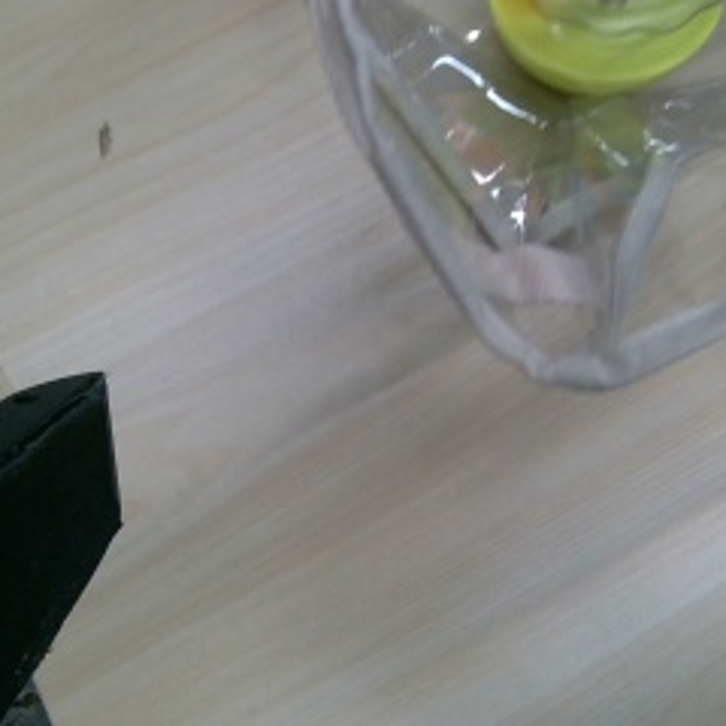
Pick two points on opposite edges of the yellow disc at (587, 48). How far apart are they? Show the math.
Actual size ~ 6.9 cm
Edges: (505, 47), (696, 50)
Apparent size = sqrt((696 - 505)**2 + (50 - 47)**2) = 191 px
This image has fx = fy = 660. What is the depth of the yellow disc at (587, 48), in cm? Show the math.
Distance = focal length * actual size / apparent size = 660 * 6.9 / 191 = 23.8 cm
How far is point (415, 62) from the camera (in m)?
0.279
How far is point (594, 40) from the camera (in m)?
0.243
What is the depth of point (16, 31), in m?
0.291
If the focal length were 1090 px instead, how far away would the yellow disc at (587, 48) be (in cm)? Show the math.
Distance = focal length * actual size / apparent size = 1090 * 6.9 / 191 = 39.4 cm
